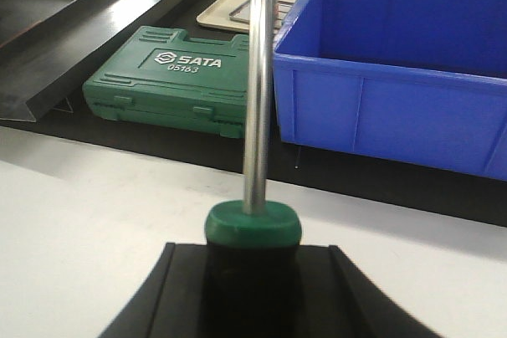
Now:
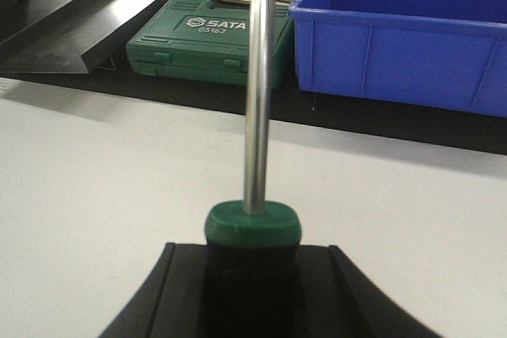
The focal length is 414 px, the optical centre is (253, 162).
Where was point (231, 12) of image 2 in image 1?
[206, 46]
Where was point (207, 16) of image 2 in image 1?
[179, 50]
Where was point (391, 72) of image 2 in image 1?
[387, 128]
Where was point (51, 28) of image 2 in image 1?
[9, 59]
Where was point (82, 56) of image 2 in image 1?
[27, 103]
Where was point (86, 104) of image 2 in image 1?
[38, 152]
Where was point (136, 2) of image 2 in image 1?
[107, 28]
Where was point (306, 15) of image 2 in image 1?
[286, 63]
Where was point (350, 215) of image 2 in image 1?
hidden
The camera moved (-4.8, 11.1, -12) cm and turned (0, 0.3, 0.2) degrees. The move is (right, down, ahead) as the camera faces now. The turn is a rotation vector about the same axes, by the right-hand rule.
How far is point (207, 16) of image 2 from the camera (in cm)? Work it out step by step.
Same point in image 1: (179, 50)
Lens distortion: small
With the camera's turn undone = (179, 50) rotated by (0, -0.3, -0.2) degrees = (176, 50)
Disparity in y = 50 - 16 = 34 px
Pixels from centre = 50 - 162 = -112 px
Depth = (focal length * move down - pixels from centre * move ahead) / disparity = (414 * 11.1 - (-112) * (-12)) / 34 = (4595.4 - 1344) / 34 = 3251.4 / 34 = 95.6 cm
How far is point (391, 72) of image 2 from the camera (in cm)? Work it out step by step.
Same point in image 1: (387, 128)
Lens distortion: small
With the camera's turn undone = (387, 128) rotated by (0, -0.3, -0.2) degrees = (384, 128)
Disparity in y = 128 - 72 = 56 px
Pixels from centre = 128 - 162 = -34 px
Depth = (focal length * move down - pixels from centre * move ahead) / disparity = (414 * 11.1 - (-34) * (-12)) / 56 = (4595.4 - 408) / 56 = 4187.4 / 56 = 74.8 cm
